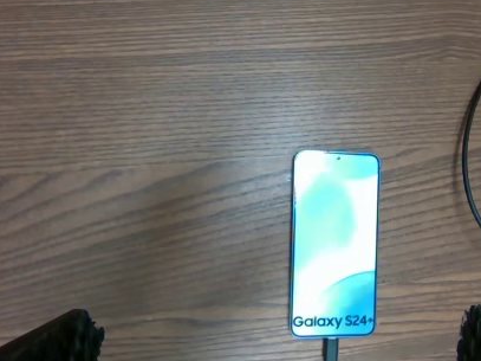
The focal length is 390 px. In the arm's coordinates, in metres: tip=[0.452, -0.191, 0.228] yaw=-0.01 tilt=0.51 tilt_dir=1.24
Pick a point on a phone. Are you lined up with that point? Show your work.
Phone: at (336, 176)
Spot straight below the gripper: (234, 241)
Error right in the picture ≈ 0.085 m
Error up in the picture ≈ 0.056 m
Picture right, in the arm's axes = (cos(yaw), sin(yaw)) = (cos(-0.01), sin(-0.01)) = (1.000, -0.010)
Picture up, in the arm's axes = (-sin(yaw), cos(yaw)) = (0.010, 1.000)
Move = error right × picture right + error up × picture up = 0.085 × (1.000, -0.010) + 0.056 × (0.010, 1.000) = (0.086, 0.055) m
Goal = tip + move = (0.452, -0.191) + (0.086, 0.055) = (0.538, -0.136) m
Length of the move = √(0.086² + 0.055²) = 0.102 m
Lined up (within 0.02 m)? 0.102 ≥ 0.02, so no
